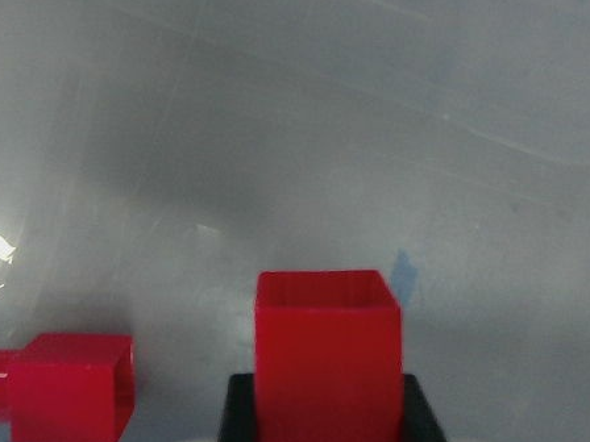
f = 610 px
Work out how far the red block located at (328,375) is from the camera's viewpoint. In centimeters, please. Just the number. 14.1
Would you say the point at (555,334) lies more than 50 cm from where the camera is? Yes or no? no
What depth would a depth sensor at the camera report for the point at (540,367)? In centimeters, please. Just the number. 25.7
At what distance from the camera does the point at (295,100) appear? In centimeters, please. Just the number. 23.6
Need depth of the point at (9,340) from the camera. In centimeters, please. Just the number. 24.9
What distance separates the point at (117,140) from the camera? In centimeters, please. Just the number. 23.7
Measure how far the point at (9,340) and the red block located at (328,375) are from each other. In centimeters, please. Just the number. 16.5
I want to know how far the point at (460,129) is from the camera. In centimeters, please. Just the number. 24.0
